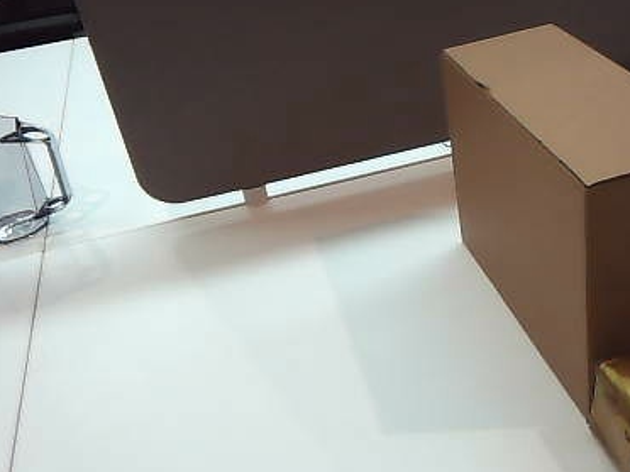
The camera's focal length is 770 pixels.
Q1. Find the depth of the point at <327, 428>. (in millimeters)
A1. About 499 millimeters.

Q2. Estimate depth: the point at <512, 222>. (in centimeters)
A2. About 50.4 centimeters.

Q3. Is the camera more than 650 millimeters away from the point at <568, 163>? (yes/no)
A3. No.

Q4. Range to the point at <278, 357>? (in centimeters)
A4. About 56.9 centimeters.

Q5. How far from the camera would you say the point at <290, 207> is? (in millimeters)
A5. About 763 millimeters.

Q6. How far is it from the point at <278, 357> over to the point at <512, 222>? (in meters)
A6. About 0.198 meters.

